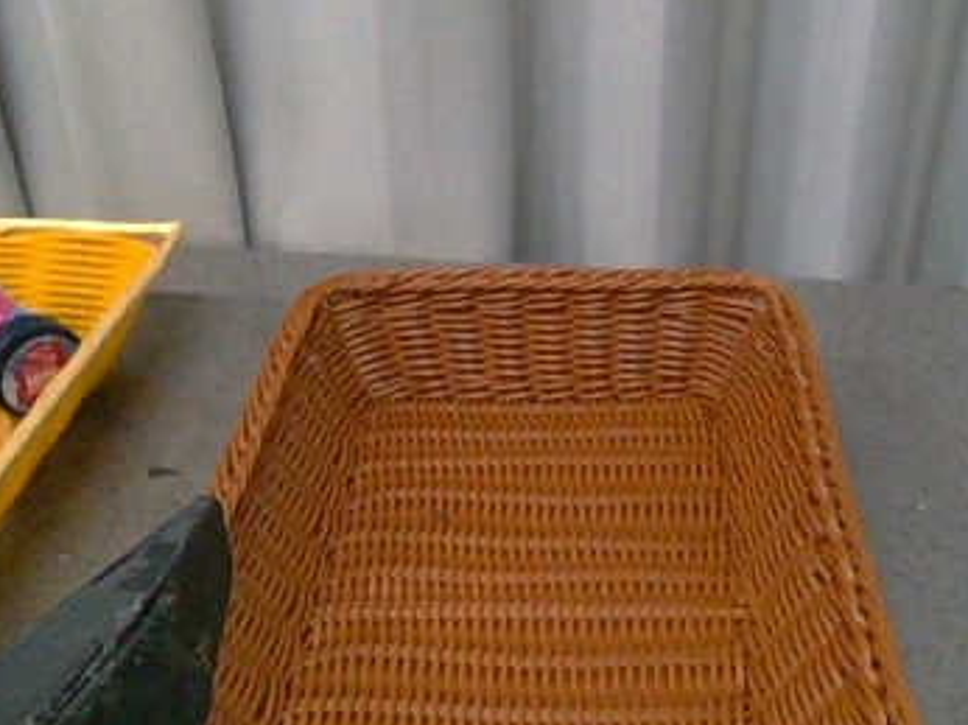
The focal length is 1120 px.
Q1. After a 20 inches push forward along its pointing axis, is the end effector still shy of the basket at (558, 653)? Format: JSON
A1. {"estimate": false}

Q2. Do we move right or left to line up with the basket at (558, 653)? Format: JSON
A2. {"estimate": "left"}

